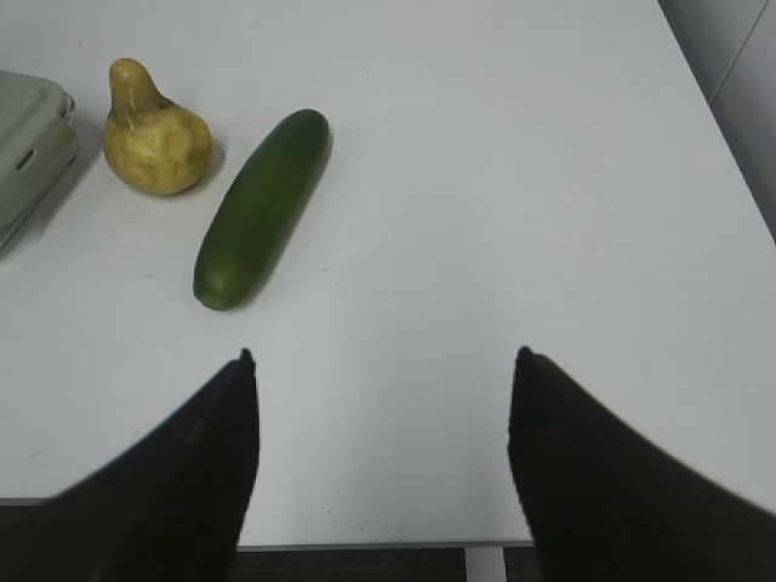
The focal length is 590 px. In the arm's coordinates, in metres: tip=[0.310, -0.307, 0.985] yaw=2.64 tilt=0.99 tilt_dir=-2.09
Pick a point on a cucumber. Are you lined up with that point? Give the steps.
Cucumber: at (264, 200)
Going straight down, the gripper lands at: (367, 551)
Error right in the image ≈ -0.069 m
Error up in the image ≈ 0.209 m
Image right, in the arm's axes = (cos(yaw), sin(yaw)) = (cos(2.64), sin(2.64)) = (-0.877, 0.481)
Image up, in the arm's axes = (-sin(yaw), cos(yaw)) = (-0.481, -0.877)
Move = error right · image right + error up · image up = -0.069 · (-0.877, 0.481) + 0.209 · (-0.481, -0.877) = (-0.040, -0.216) m
Goal = tip + move = (0.310, -0.307) + (-0.040, -0.216) = (0.270, -0.523) m
Distance to move = √((-0.040)² + (-0.216)²) = 0.220 m
Lined up (within 0.02 m)? 0.220 ≥ 0.02, so no
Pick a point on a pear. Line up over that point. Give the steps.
Pear: at (158, 142)
Going straight down, the gripper lands at: (367, 551)
Error right in the image ≈ -0.141 m
Error up in the image ≈ 0.247 m
Image right, in the arm's axes = (cos(yaw), sin(yaw)) = (cos(2.64), sin(2.64)) = (-0.877, 0.481)
Image up, in the arm's axes = (-sin(yaw), cos(yaw)) = (-0.481, -0.877)
Move = error right · image right + error up · image up = -0.141 · (-0.877, 0.481) + 0.247 · (-0.481, -0.877) = (0.005, -0.284) m
Goal = tip + move = (0.310, -0.307) + (0.005, -0.284) = (0.315, -0.591) m
Distance to move = √(0.005² + (-0.284)²) = 0.284 m
Lined up before moving (within 0.02 m)? 0.284 ≥ 0.02, so no
